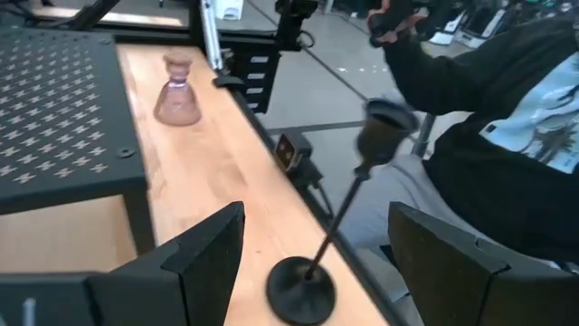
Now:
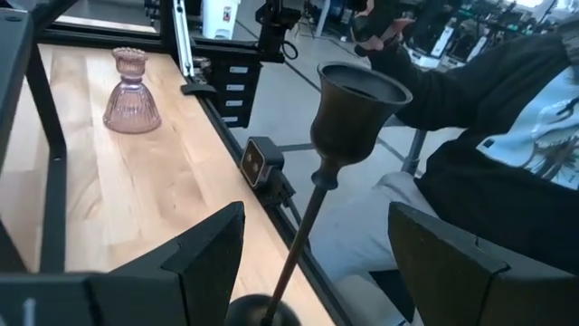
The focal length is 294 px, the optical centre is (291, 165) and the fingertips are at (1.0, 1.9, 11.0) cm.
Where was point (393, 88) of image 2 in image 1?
[410, 118]
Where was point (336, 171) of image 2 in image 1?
[369, 168]
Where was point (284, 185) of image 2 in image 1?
[313, 170]
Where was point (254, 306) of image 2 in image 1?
[298, 264]
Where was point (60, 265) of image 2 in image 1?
[149, 234]
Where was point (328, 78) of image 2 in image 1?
[370, 110]
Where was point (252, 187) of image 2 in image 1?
[286, 172]
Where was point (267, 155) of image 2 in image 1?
[298, 145]
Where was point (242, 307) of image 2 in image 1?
[288, 265]
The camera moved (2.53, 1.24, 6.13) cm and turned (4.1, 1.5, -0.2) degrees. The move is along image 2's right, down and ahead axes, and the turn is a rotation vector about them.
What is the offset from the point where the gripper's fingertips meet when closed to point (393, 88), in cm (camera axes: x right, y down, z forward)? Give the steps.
Same point in image 1: (410, 118)
Lens distortion: small
Without the rotation = (410, 118) rotated by (-4.1, -1.5, 0.2) degrees = (400, 140)
Shift in y = 140 - 88 = 52 px
Pixels from centre = 140 - 165 = -25 px
Depth = (focal length * move down - pixels from centre * move ahead) / shift = (294 * 1.24 - (-25) * 6.13) / 52 = (364.56 - (-153.25)) / 52 = 517.81 / 52 = 10.0 cm
Right of the camera = (x - centre x) * depth / focal length = (393 - 291) * 10.0 / 294 = 3.5 cm
Down from the camera = (y - centre y) * depth / focal length = (88 - 165) * 10.0 / 294 = -2.6 cm
From the fingertips = (right, down, depth) - fingertips = (3.5, -2.6, 10.0) - (1.0, 1.9, 11.0) = (2.5, -4.5, -1.0) cm
Between the fingers? no
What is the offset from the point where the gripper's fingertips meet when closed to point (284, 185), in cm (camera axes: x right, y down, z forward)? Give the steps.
Same point in image 1: (313, 170)
Lens distortion: small
Without the rotation = (313, 170) rotated by (-4.1, -1.5, 0.2) degrees = (305, 191)
Shift in x = 305 - 284 = 21 px
Pixels from centre = 305 - 291 = 14 px
Depth = (focal length * move right - pixels from centre * move ahead) / shift = (294 * 2.53 - 14 * 6.13) / 21 = (743.82 - 85.82) / 21 = 658 / 21 = 31.3 cm
Right of the camera = (x - centre x) * depth / focal length = (284 - 291) * 31.3 / 294 = -0.7 cm
Down from the camera = (y - centre y) * depth / focal length = (185 - 165) * 31.3 / 294 = 2.1 cm
From the fingertips = (right, down, depth) - fingertips = (-0.7, 2.1, 31.3) - (1.0, 1.9, 11.0) = (-1.7, 0.2, 20.3) cm
Between the fingers? no
